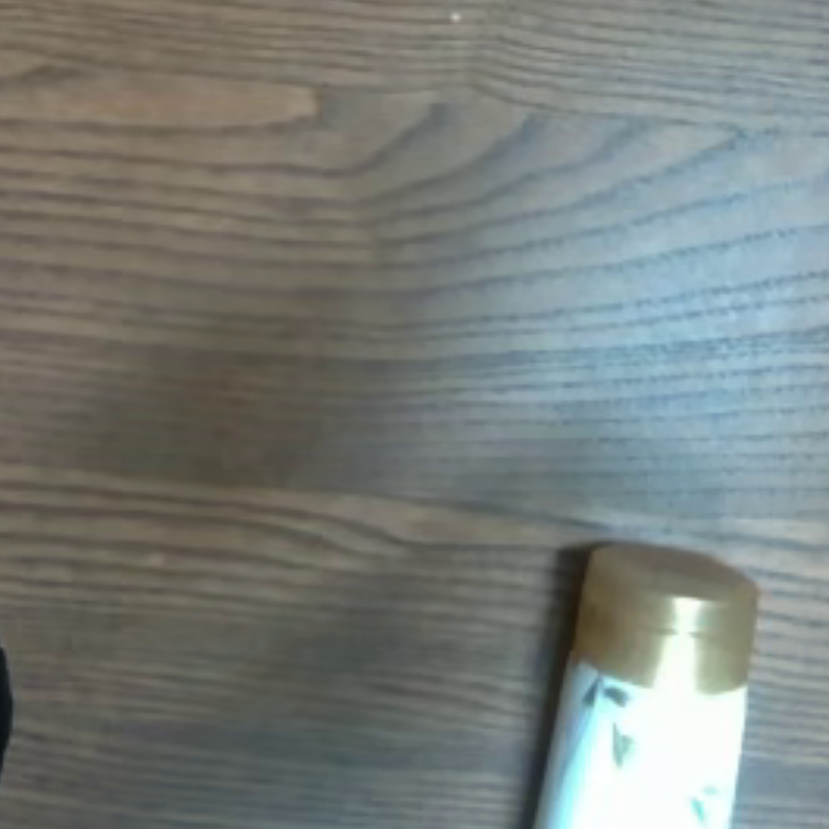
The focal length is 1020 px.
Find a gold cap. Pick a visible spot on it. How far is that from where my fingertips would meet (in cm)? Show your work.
Where the fingertips would meet: at (516, 675), depth ≈ 9.5 cm
Gold cap: at (664, 605), depth ≈ 26.0 cm
Forward = object depth - fingertip depth = 26.0 - 9.5 = 16.5 cm
Right of the fingertips ≈ 3.6 cm
Down from the fingertips ≈ 4.0 cm
Straight-line distance = sqrt(forward^2 + right^2 + down^2) = sqrt(16.5^2 + 3.6^2 + 4.0^2) = 17.4 cm
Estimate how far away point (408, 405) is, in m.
0.306
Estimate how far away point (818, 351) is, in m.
0.312
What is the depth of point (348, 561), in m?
0.303
